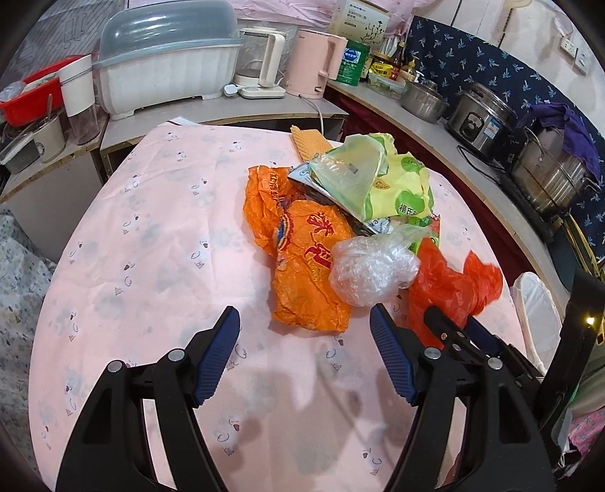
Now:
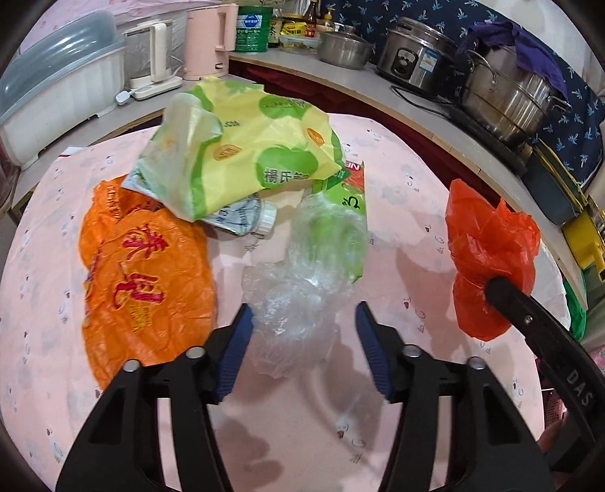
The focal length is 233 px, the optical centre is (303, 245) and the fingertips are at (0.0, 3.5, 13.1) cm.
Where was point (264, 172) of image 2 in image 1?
[400, 205]
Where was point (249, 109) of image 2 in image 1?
[395, 160]
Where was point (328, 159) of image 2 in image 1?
[427, 206]
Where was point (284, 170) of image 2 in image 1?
[410, 207]
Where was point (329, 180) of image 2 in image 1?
[421, 220]
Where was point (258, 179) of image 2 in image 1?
[395, 208]
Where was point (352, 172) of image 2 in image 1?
[434, 217]
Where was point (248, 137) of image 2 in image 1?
[392, 178]
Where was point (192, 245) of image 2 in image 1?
[350, 236]
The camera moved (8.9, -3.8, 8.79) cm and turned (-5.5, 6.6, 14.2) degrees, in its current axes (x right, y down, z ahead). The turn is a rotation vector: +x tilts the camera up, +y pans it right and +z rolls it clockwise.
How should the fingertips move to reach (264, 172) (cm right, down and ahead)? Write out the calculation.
Match in image 1: (400, 205)
Lens distortion: too large to triangulate
Estimated depth ~ 15.4 cm
Right of the camera ~ -2.7 cm
Down from the camera ~ -5.1 cm
Offset = (right, down, depth) - fingertips = (-2.7, -5.1, 15.4) - (0.0, 3.5, 13.1) = (-2.7, -8.6, 2.3) cm
Is that point where the fingertips would close? no
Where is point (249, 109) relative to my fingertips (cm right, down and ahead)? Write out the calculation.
Match in image 1: (395, 160)
Lens distortion: too large to triangulate
Estimated depth ~ 14.8 cm
Right of the camera ~ -4.0 cm
Down from the camera ~ -10.1 cm
Offset = (right, down, depth) - fingertips = (-4.0, -10.1, 14.8) - (0.0, 3.5, 13.1) = (-4.0, -13.6, 1.7) cm
Is that point where the fingertips would close? no
